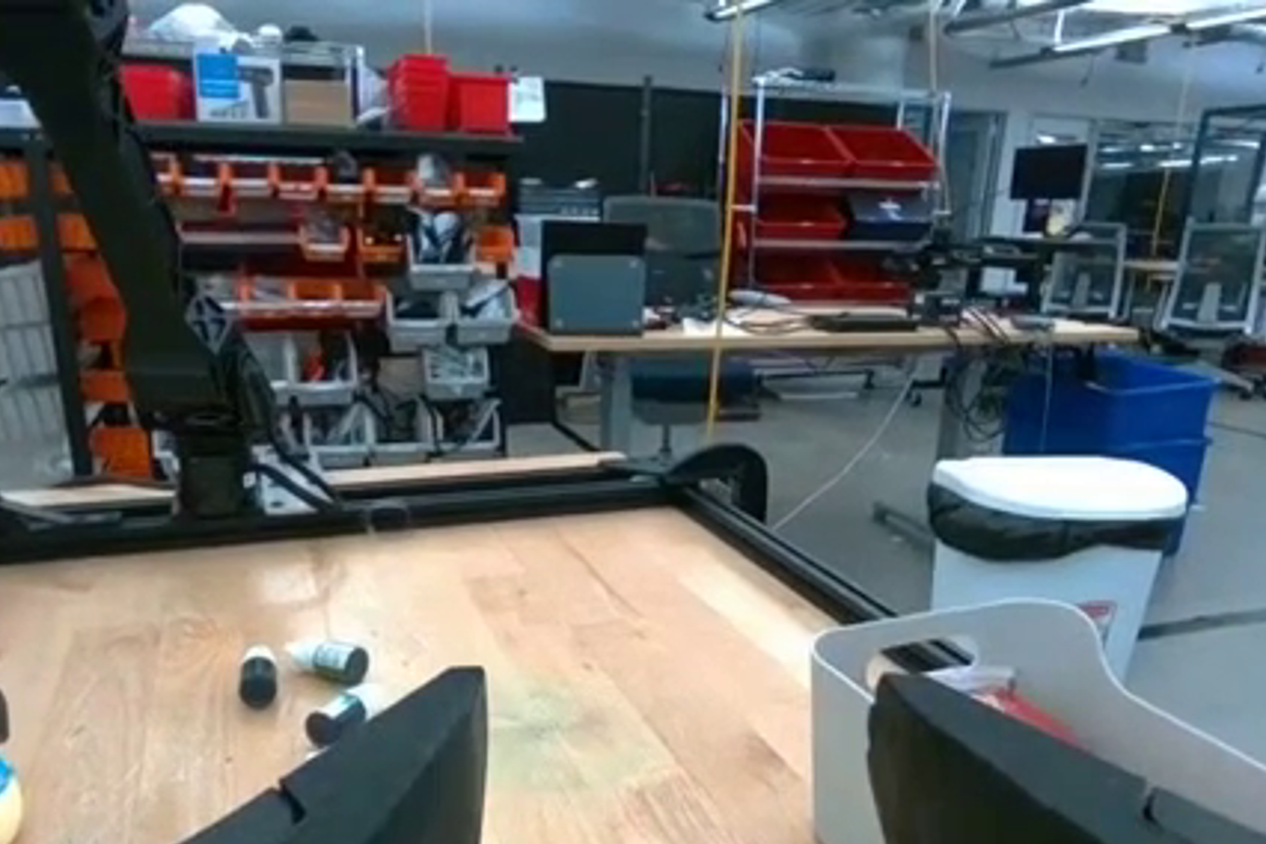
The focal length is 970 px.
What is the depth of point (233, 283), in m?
2.162
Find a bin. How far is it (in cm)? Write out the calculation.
Location: (1056, 524)
Opposite edges: (928, 496), (1154, 578)
Span in the image = sqrt((1154 - 928)^2 + (578 - 496)^2) = 240 px
True span ≈ 42.5 cm
Depth = focal length * true span / span in the image = 970 * 42.5 / 240 = 171.8 cm
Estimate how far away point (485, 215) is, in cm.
218.1
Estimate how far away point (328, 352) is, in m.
2.264
